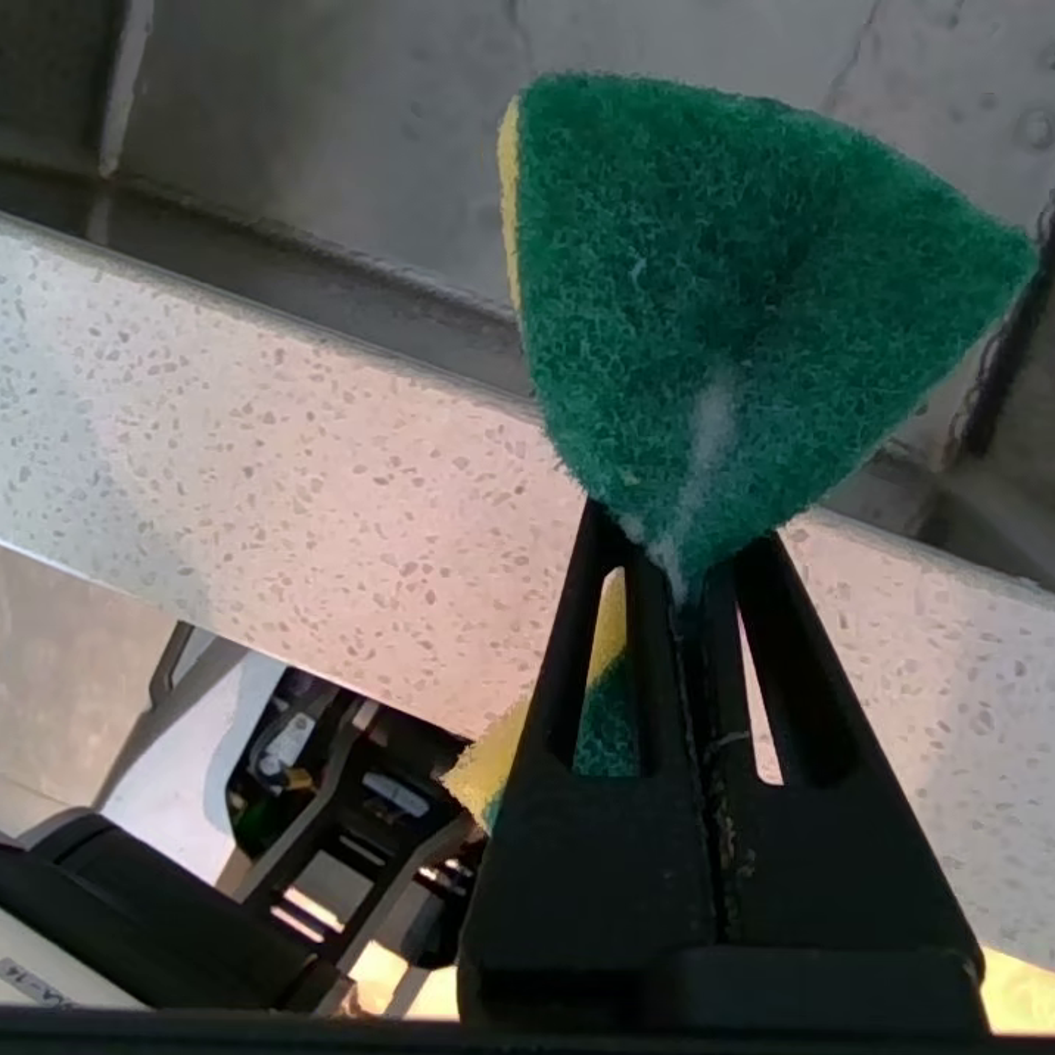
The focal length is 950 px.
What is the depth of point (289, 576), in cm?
29.7
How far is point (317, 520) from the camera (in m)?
0.292
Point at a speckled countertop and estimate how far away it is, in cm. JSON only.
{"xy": [252, 485], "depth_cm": 29.4}
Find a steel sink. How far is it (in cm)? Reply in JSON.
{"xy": [665, 58], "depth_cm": 44.9}
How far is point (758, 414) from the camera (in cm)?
10.1
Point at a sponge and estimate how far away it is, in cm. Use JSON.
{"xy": [734, 319], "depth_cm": 10.1}
